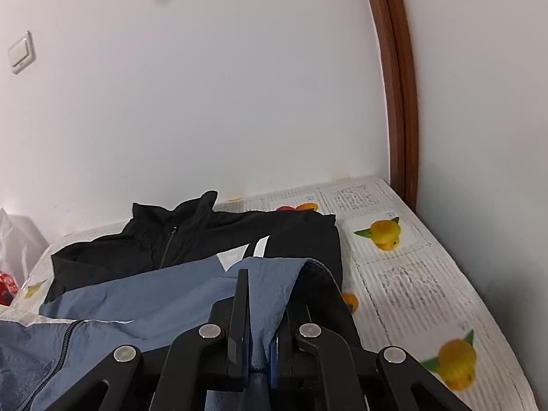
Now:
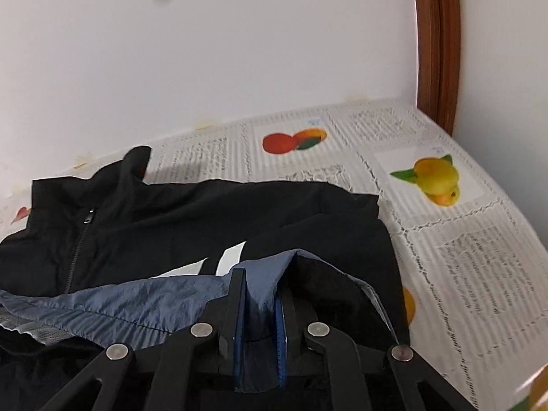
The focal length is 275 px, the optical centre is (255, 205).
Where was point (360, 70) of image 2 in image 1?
[340, 154]
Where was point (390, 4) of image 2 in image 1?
[360, 106]
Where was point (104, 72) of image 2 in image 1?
[169, 152]
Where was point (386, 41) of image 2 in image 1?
[358, 132]
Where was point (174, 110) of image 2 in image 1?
[217, 182]
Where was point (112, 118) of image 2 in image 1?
[172, 184]
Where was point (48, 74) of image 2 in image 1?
[124, 146]
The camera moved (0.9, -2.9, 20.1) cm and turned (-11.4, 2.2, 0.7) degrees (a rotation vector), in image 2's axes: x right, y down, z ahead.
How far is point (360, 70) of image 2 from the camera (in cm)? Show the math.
Same point in image 1: (340, 154)
Lens distortion: too large to triangulate
Depth ≈ 33.9 cm
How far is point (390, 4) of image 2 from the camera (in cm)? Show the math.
Same point in image 1: (360, 106)
Lens distortion: too large to triangulate
Depth ≈ 26.9 cm
